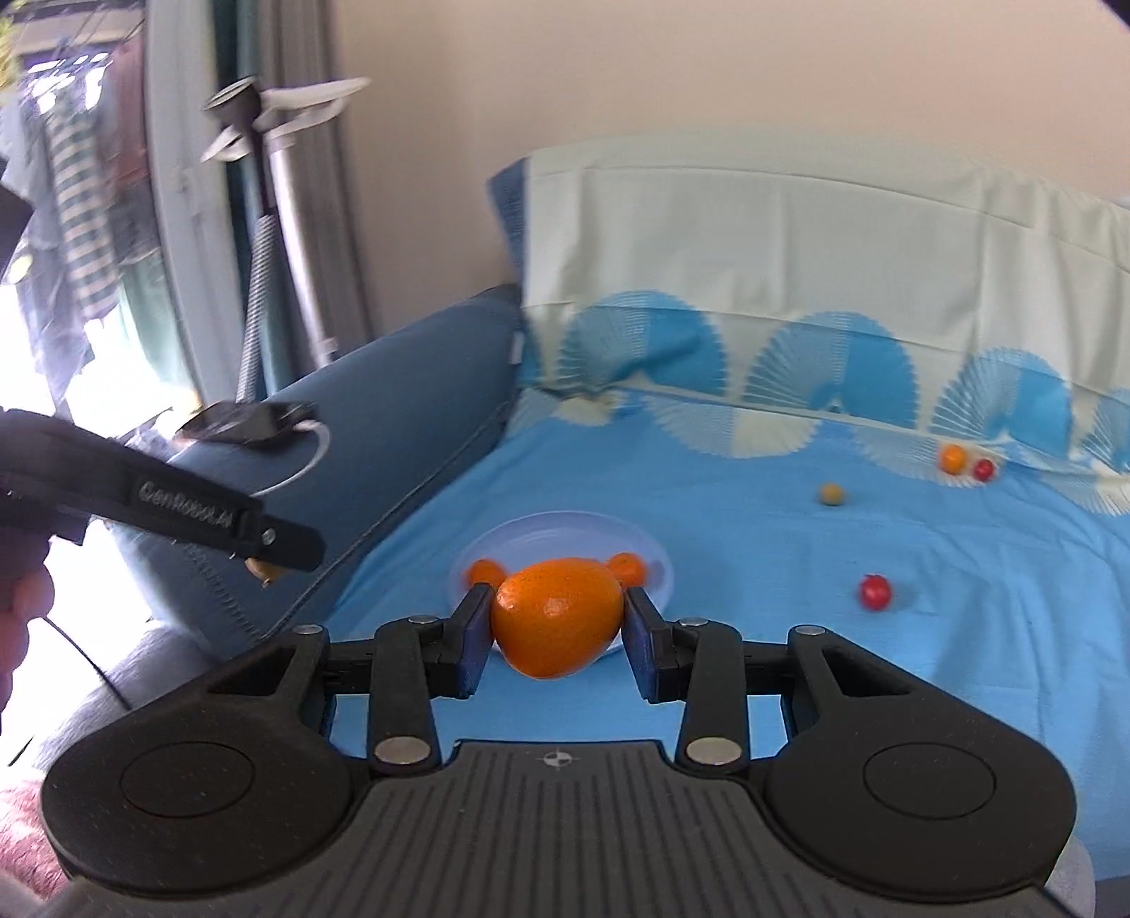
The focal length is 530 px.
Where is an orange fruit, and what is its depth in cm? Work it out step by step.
Position in the image: (555, 613)
Opposite edges: (544, 561), (572, 672)
Size in the image = sqrt((572 - 544)^2 + (672 - 561)^2) = 114 px
Real size: about 2.7 cm
Distance from the camera = focal length * real size / size in the image = 530 * 2.7 / 114 = 12.6 cm
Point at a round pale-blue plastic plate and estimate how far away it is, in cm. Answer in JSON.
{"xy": [520, 543], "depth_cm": 52.1}
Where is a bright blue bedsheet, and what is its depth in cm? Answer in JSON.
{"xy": [1010, 581], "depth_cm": 38.4}
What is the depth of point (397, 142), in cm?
91.7
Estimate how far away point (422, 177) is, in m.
0.942
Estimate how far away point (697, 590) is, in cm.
45.9
